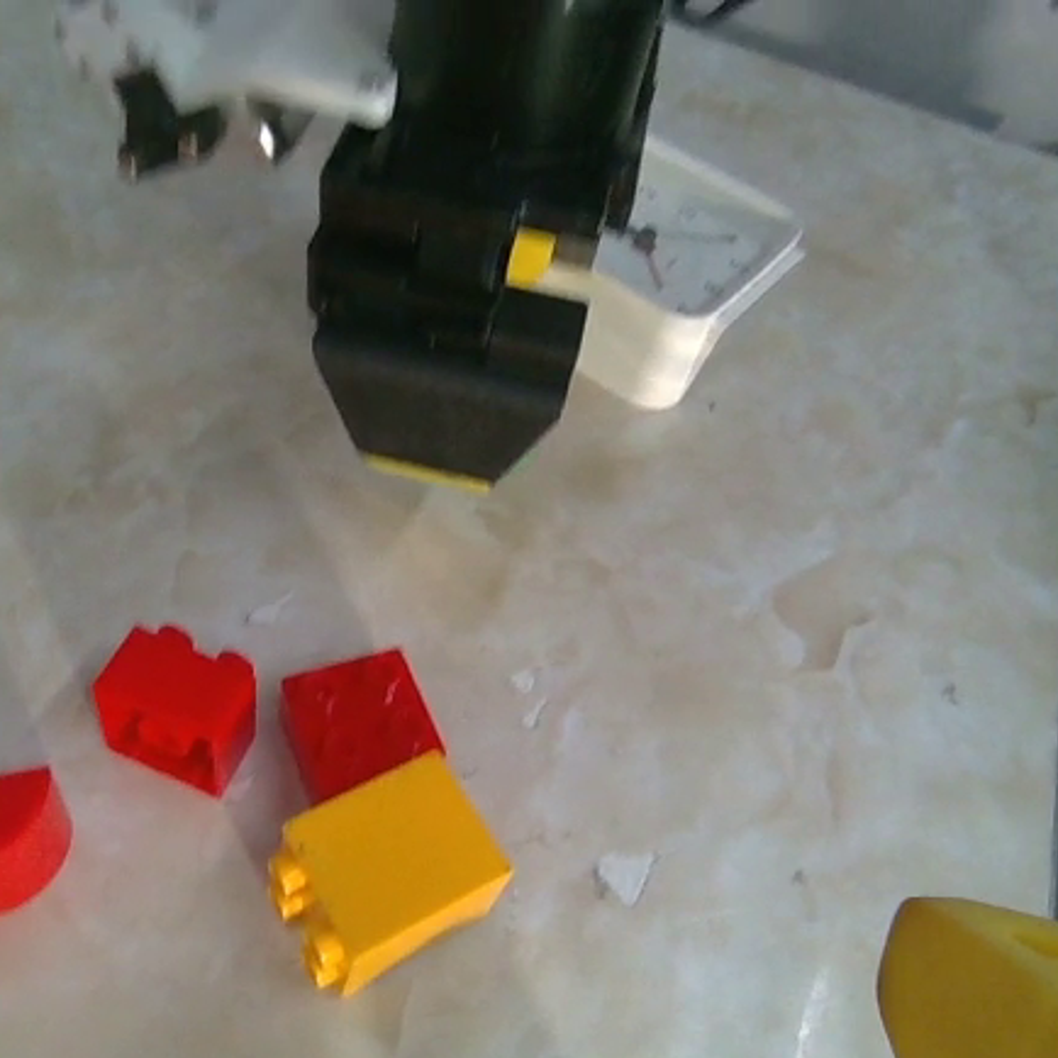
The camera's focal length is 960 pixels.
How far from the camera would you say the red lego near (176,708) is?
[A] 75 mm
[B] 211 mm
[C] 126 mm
B
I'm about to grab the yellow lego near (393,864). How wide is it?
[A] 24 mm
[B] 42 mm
B
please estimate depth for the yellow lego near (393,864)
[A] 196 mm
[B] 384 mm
A
